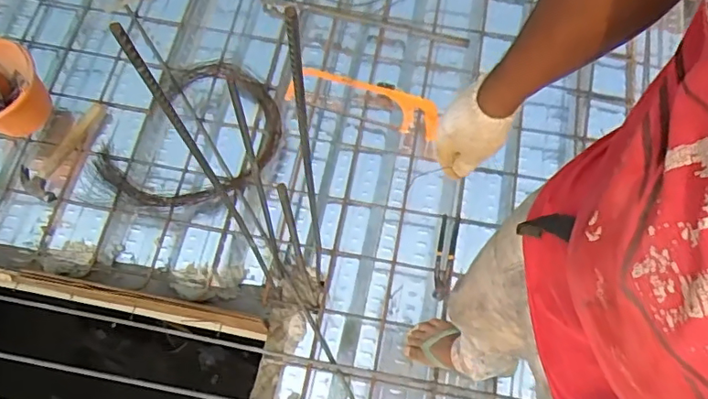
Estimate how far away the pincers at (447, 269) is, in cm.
140.8
